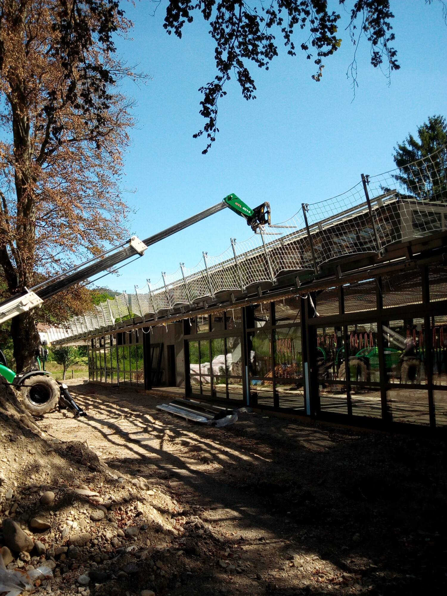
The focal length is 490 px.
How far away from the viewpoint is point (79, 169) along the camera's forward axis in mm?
15906

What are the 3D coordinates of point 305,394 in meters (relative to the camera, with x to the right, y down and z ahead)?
(1.72, 2.00, 10.18)

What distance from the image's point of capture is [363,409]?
859 cm

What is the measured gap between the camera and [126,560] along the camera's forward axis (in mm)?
3832

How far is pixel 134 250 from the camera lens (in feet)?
41.3

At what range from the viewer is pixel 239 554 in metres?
4.28

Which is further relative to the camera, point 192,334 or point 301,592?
point 192,334

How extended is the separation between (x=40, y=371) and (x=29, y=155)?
6.67m

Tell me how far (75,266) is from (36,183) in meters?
3.97

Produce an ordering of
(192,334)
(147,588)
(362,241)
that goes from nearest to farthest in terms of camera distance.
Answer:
(147,588) → (362,241) → (192,334)

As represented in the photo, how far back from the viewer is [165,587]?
359cm

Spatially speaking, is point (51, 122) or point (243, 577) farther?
point (51, 122)

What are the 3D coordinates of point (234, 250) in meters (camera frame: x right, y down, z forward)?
(0.24, -1.02, 10.52)

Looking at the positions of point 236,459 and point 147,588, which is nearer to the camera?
point 147,588

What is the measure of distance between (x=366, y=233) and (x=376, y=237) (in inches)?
10.7

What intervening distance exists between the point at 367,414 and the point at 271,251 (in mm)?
3550

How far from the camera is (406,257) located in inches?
291

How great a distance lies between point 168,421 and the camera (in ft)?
40.2

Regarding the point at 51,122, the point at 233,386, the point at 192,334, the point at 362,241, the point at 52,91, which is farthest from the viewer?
the point at 192,334

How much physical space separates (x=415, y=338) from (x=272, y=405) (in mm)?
4775

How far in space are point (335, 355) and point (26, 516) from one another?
6.44m

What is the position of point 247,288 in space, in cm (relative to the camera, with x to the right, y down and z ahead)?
(54, -22, 1119)

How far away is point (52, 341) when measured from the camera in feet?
109
